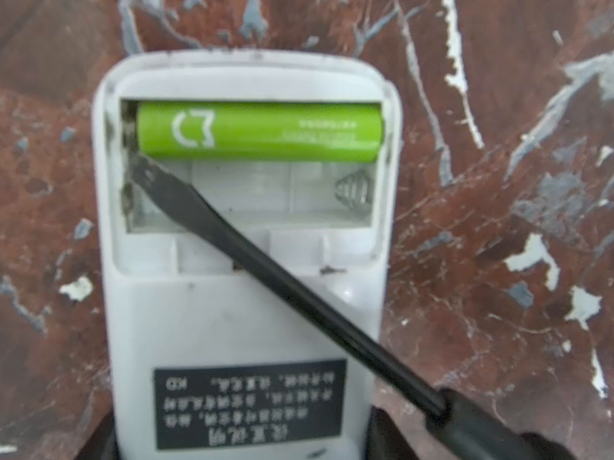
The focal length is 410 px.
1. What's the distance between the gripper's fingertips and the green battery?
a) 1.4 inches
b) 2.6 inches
b
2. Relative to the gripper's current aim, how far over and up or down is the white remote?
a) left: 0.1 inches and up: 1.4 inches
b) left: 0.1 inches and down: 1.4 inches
a
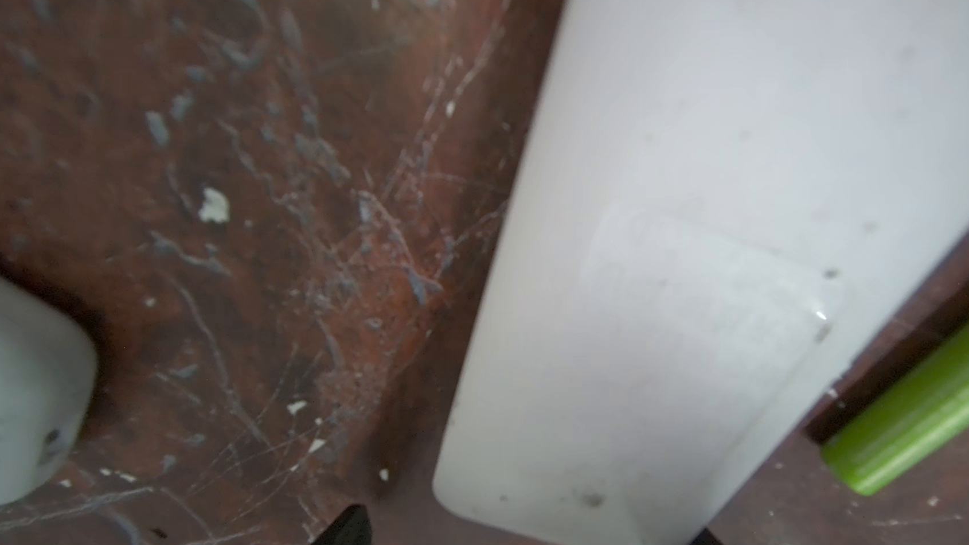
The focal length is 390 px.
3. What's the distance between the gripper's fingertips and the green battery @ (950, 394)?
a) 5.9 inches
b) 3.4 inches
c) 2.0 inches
b
